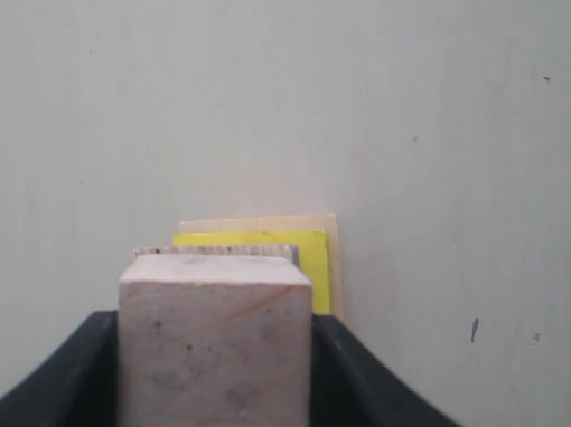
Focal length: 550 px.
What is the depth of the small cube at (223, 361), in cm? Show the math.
True span ≈ 3.7 cm
Opposite edges: (118, 360), (309, 362)
Span in the image = √((309 − 118)² + (362 − 360)²) = 191 px
Distance from the camera = focal length × true span / span in the image = 550 × 3.7 / 191 = 10.7 cm
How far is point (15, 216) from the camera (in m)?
0.388
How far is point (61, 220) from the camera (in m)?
0.380
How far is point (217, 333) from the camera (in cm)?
10.7
